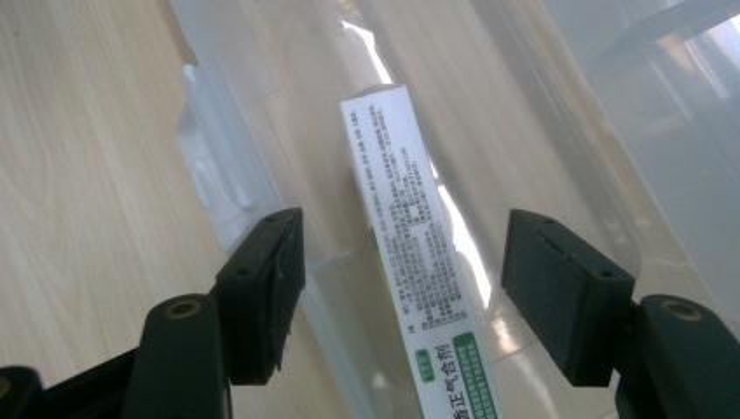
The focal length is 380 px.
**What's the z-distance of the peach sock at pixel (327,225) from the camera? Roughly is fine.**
Not found

